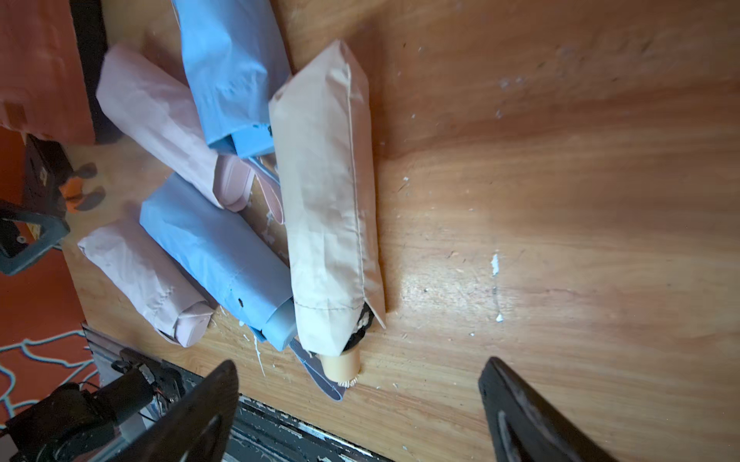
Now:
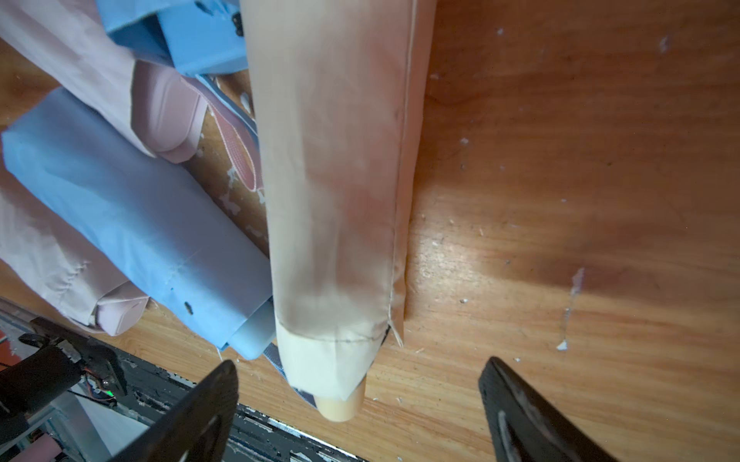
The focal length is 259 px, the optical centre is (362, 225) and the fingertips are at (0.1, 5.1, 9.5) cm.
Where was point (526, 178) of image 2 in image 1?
[446, 197]
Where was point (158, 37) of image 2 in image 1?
[230, 142]
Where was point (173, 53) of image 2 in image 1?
[237, 148]
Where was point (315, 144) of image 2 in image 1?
[307, 188]
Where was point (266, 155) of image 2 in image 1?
[284, 197]
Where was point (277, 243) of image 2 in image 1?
[292, 247]
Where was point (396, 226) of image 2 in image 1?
[360, 232]
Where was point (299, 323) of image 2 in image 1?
[305, 298]
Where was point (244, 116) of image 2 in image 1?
[275, 178]
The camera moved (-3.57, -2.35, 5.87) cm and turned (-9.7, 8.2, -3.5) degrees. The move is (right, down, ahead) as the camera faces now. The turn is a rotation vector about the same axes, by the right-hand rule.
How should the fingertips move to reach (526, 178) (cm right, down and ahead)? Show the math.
Same point in image 1: (446, 197)
Lens distortion: small
Corrected for the turn = (446, 197) rotated by (9.7, -8.2, 3.5) degrees = (411, 157)
Disparity in x = 411 - 526 = -115 px
Pixels from centre = 411 - 362 = 49 px
Depth = (focal length · move right - pixels from centre · move ahead) / disparity = (259 · (-3.57) - 49 · 5.87) / (-115) = (-924.63 - 287.63) / (-115) = -1212.26 / (-115) = 10.5 cm
Right of the camera = (x - centre x) · depth / focal length = (526 - 362) · 10.5 / 259 = 6.6 cm
Down from the camera = (y - centre y) · depth / focal length = (178 - 225) · 10.5 / 259 = -1.9 cm
Offset = (right, down, depth) - fingertips = (6.6, -1.9, 10.5) - (0.1, 5.1, 9.5) = (6.5, -7.0, 1.0) cm
Would the fingertips close on that exact spot? no
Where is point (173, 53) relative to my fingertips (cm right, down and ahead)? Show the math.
Same point in image 1: (237, 148)
Lens distortion: small
Corrected for the turn = (237, 148) rotated by (9.7, -8.2, 3.5) degrees = (183, 77)
Disparity in y = 77 - 53 = 24 px
Pixels from centre = 77 - 225 = -148 px
Depth = (focal length · move down - pixels from centre · move ahead) / disparity = (259 · (-2.35) - (-148) · 5.87) / 24 = (-608.65 - (-868.76)) / 24 = 260.11 / 24 = 10.8 cm
Right of the camera ≈ -7.9 cm
Down from the camera ≈ -6.7 cm
Offset = (right, down, depth) - fingertips = (-7.9, -6.7, 10.8) - (0.1, 5.1, 9.5) = (-8.0, -11.8, 1.3) cm
Would the fingertips close on that exact spot? no
